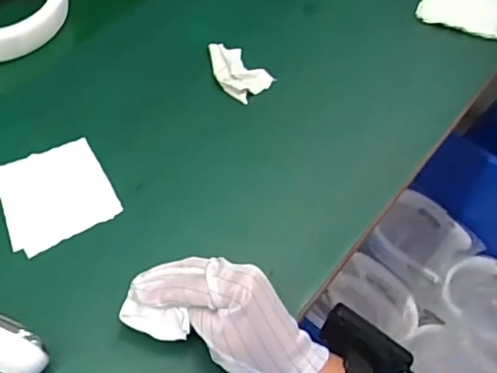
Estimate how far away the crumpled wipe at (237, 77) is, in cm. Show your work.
Endpoints: (207, 45), (262, 91)
Actual size ~ 8.1 cm
Size in the image = sqrt((262 - 207)**2 + (91 - 45)**2) = 72 px
Focal length ~ 550 px
Distance = focal length * actual size / size in the image = 550 * 8.1 / 72 = 61.9 cm
